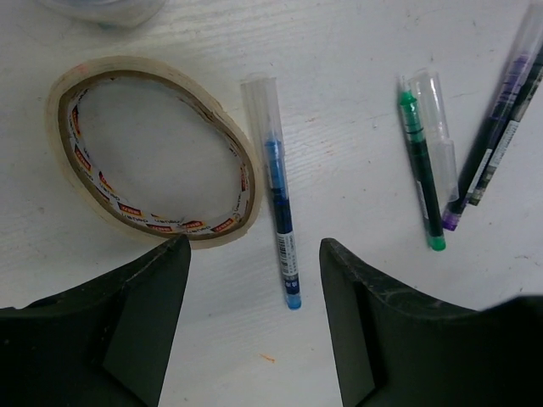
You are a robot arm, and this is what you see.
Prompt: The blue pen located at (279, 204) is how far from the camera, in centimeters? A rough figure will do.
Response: 18 cm

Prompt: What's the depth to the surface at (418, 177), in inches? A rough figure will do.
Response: 8 in

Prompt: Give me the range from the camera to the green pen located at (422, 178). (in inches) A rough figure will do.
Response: 8 in

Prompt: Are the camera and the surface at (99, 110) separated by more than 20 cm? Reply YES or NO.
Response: NO

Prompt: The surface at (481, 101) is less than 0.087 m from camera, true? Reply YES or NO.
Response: NO

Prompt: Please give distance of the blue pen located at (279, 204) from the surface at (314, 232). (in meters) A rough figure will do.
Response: 0.04 m

